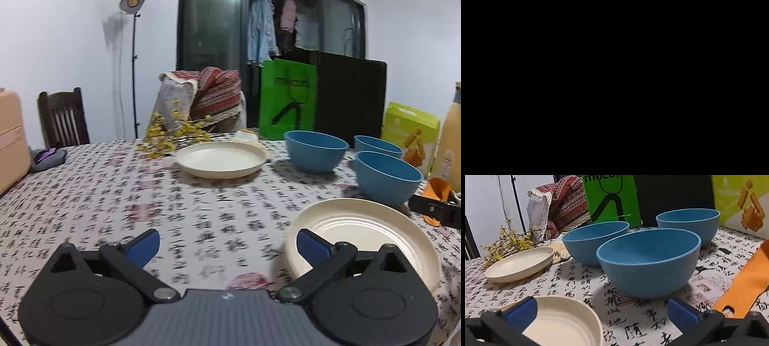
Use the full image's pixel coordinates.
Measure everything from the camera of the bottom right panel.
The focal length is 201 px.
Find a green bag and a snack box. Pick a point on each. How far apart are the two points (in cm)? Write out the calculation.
Green bag: at (610, 188), depth ≈ 65.9 cm
Snack box: at (743, 193), depth ≈ 40.8 cm
Gap in the image plane ≈ 34.1 cm
Depth gap = 65.9 − 40.8 = 25.1 cm
Total distance = √(gap in the image plane² + depth gap²) = √(34.1² + 25.1²) = 42.3 cm
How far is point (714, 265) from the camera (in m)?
0.32
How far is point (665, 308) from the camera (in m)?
0.25
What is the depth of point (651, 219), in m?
0.68
